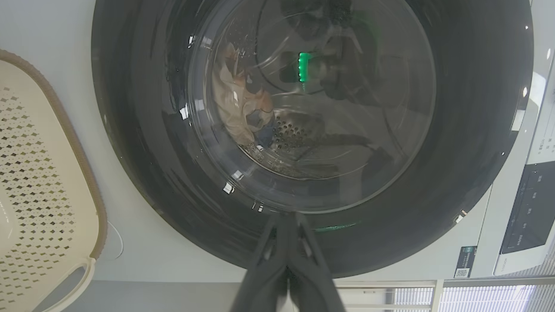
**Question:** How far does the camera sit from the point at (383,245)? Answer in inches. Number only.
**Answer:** 14.8

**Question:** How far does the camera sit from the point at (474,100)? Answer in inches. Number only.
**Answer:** 12.2

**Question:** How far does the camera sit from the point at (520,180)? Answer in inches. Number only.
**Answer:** 14.2

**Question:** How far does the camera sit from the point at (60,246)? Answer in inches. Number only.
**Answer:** 17.2

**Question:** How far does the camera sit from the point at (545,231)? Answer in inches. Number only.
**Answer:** 15.6

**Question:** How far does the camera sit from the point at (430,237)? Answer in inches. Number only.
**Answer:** 14.3

